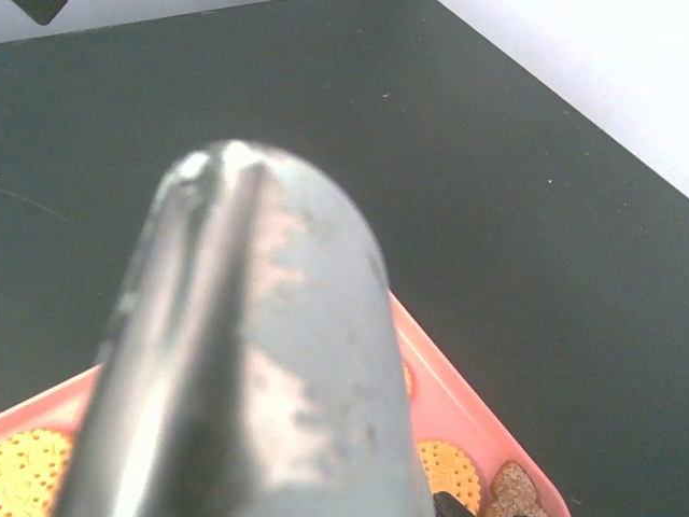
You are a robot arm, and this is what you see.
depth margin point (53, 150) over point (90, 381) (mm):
101
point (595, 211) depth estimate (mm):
400
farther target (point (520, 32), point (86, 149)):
point (520, 32)
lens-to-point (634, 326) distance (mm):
332
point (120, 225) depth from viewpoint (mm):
316
